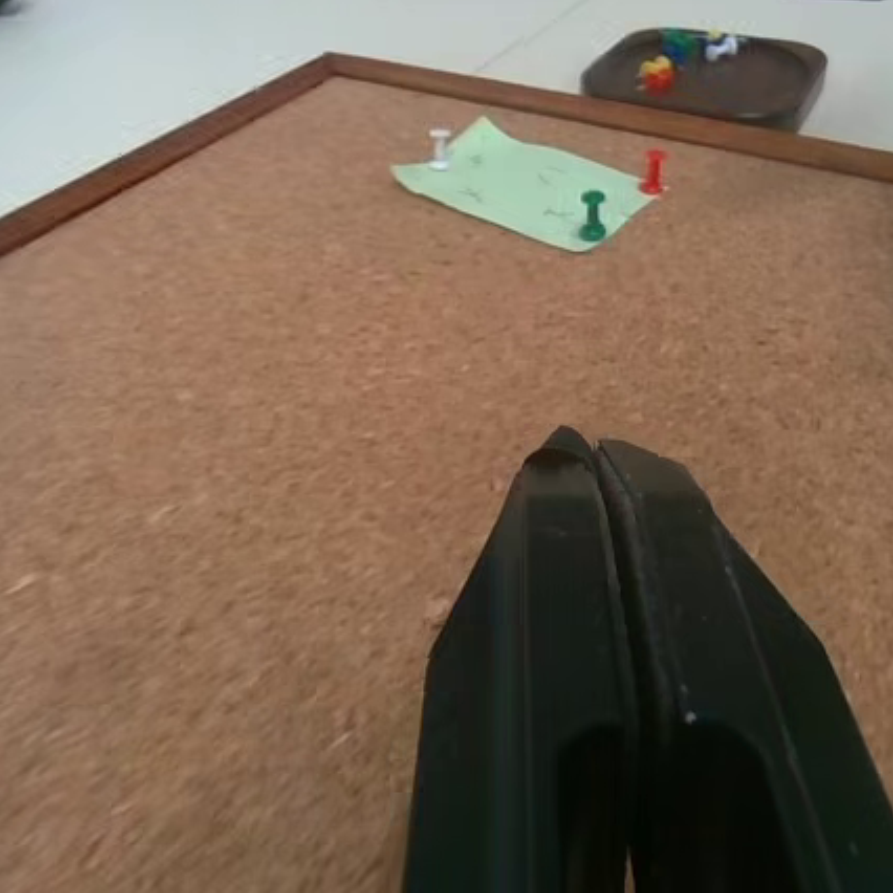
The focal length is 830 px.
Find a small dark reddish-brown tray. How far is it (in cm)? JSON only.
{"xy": [705, 76], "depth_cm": 32.8}
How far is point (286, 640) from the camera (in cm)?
13.8
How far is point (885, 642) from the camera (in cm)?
13.6
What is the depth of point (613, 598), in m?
0.068
